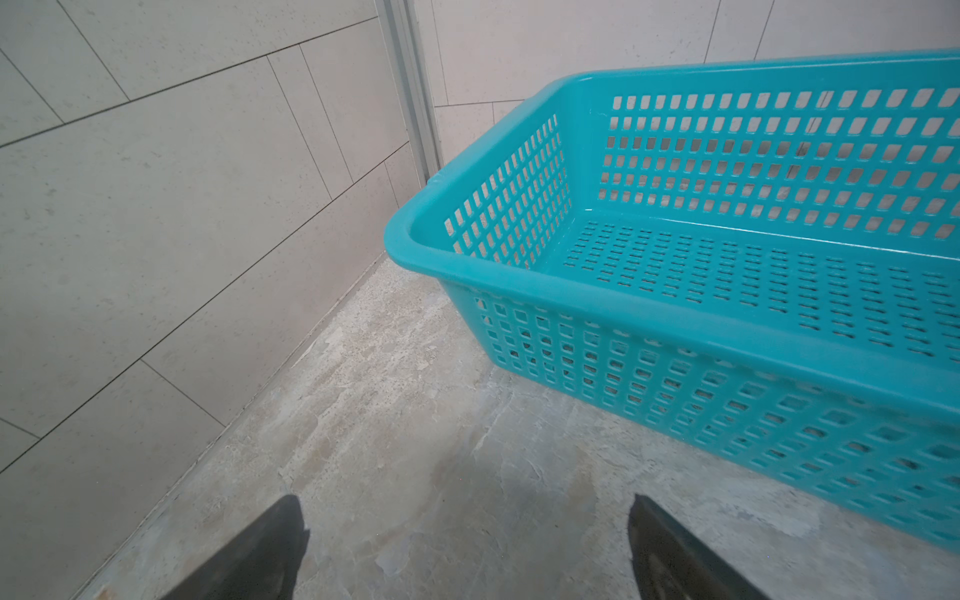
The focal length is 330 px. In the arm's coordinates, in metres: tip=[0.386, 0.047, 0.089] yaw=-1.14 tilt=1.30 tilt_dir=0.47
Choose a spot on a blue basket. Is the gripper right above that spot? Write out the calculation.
Blue basket: pixel (688, 242)
Spot straight below the gripper: (494, 576)
Gap right in the picture ~ 0.173 m
Gap up in the picture ~ 0.201 m
Picture right, in the arm's axes = (cos(yaw), sin(yaw)) = (cos(-1.14), sin(-1.14)) = (0.418, -0.909)
Picture up, in the arm's axes = (-sin(yaw), cos(yaw)) = (0.909, 0.418)
Move = gap right * picture right + gap up * picture up = 0.173 * (0.418, -0.909) + 0.201 * (0.909, 0.418) = (0.255, -0.073) m
Goal = tip + move = (0.386, 0.047) + (0.255, -0.073) = (0.641, -0.026) m
Distance to move = sqrt(0.255**2 + (-0.073)**2) = 0.265 m
Lined up (within 0.02 m)? 0.265 >= 0.02, so no
